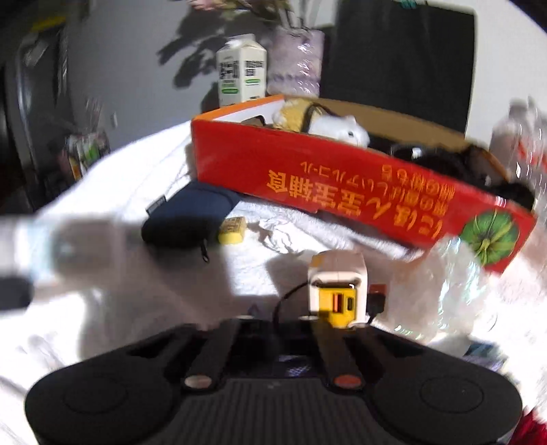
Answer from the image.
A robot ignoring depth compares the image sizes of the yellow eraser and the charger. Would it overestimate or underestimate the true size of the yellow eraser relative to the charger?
Underestimate

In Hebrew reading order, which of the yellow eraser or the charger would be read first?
The charger

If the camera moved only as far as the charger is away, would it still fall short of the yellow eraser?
Yes

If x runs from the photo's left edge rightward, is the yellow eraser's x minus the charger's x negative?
Yes

